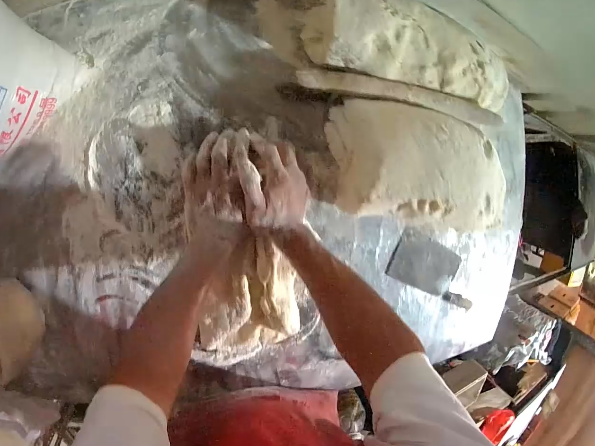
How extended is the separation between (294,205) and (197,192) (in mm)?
134

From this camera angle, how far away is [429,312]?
0.581 meters

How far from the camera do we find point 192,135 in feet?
1.281

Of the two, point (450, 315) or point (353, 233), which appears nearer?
point (353, 233)

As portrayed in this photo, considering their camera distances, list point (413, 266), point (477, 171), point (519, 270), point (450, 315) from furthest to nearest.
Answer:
1. point (519, 270)
2. point (450, 315)
3. point (413, 266)
4. point (477, 171)

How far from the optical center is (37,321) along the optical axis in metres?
0.325

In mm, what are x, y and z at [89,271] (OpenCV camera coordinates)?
(-327, 73, 370)

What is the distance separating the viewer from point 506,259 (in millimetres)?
655

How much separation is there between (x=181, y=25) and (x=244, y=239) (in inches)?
13.94

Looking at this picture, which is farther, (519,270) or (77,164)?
(519,270)

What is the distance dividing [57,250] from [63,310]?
11.1 cm

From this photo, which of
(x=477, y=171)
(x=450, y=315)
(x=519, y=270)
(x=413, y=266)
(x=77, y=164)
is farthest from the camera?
(x=519, y=270)

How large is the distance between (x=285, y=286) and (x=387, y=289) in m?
0.222

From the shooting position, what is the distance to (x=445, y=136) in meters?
0.388

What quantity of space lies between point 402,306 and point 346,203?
0.898 ft

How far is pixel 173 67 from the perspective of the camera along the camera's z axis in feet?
1.190

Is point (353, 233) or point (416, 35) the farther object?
point (353, 233)

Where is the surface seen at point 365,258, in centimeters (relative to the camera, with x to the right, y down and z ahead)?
(12.4, 6.3, 51.6)

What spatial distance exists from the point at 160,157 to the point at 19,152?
0.260 metres

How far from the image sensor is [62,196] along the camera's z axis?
337 mm

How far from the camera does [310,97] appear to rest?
1.407ft

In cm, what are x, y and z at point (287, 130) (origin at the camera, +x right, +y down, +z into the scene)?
(-1.3, -14.2, 43.3)

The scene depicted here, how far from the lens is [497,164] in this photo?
1.503 ft
